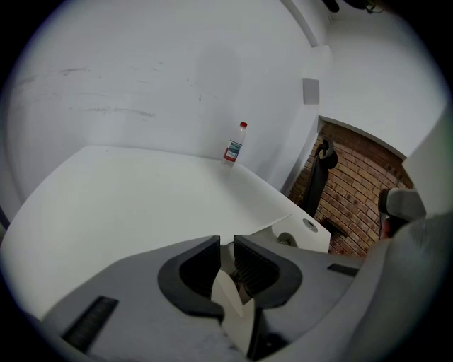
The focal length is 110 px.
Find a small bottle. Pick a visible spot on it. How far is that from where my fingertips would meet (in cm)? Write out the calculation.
Where the fingertips would meet: at (233, 230), depth: about 11.0 cm
Small bottle: at (236, 141), depth: about 49.1 cm
Forward = object depth - fingertip depth = 49.1 - 11.0 = 38.1 cm
Right of the fingertips: about 4.2 cm
Down from the fingertips: about -24.4 cm
Total distance = sqrt(forward^2 + right^2 + down^2) = sqrt(38.1^2 + 4.2^2 + (-24.4)^2) = 45.4 cm
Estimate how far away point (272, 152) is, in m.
0.864
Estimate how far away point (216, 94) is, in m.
0.416
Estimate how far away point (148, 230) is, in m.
0.137
